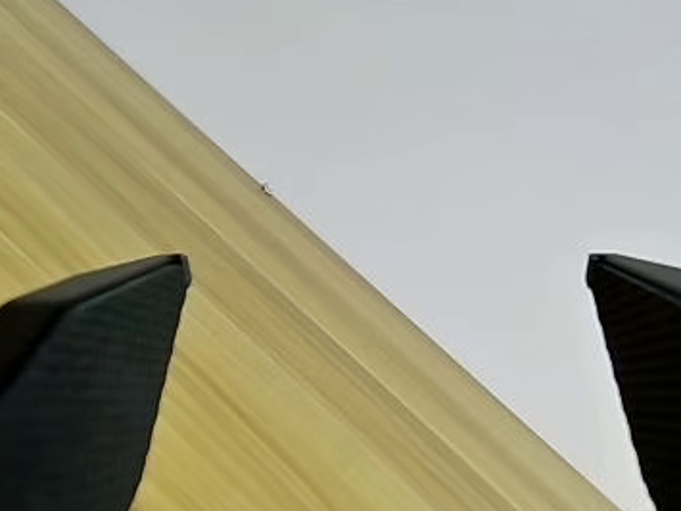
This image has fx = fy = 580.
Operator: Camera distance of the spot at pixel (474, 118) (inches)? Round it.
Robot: 29 in
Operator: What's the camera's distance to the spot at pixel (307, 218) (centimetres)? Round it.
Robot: 82 cm
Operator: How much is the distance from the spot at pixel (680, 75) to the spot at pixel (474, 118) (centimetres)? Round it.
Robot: 25 cm
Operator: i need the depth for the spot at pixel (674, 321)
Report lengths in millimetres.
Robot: 71 mm
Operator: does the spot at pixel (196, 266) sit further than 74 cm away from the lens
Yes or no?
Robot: no
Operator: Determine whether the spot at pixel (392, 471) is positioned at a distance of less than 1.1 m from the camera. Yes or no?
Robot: yes
